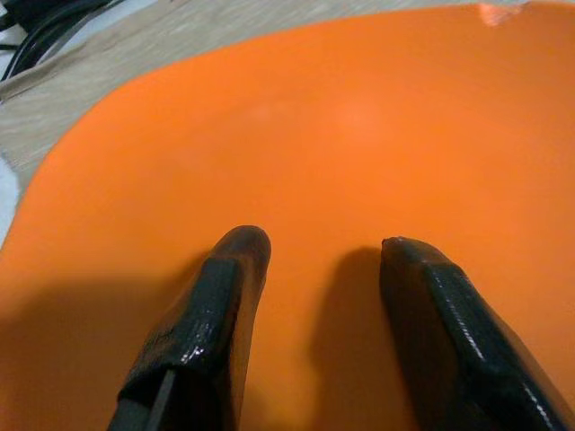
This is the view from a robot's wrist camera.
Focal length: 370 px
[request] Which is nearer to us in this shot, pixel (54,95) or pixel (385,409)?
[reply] pixel (385,409)
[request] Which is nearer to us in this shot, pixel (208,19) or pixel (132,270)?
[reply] pixel (132,270)
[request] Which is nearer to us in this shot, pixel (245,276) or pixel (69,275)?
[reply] pixel (245,276)
